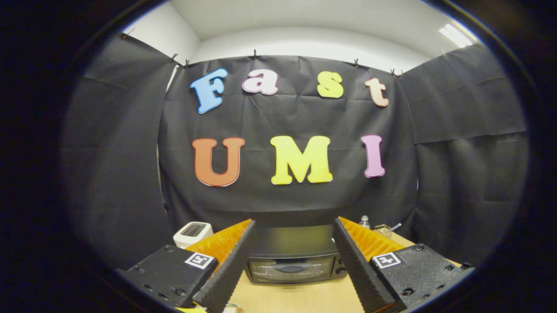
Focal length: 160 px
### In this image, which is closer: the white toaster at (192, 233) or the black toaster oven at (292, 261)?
I'd say the black toaster oven.

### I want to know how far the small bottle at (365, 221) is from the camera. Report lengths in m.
Maybe 0.544 m.

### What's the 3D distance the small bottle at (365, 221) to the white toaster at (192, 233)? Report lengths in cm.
roughly 70.6 cm

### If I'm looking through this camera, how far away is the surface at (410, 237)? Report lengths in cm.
It's roughly 78.3 cm from the lens.

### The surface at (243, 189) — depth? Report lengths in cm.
81.4 cm from the camera.

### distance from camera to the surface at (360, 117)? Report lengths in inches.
That's 36.1 in.

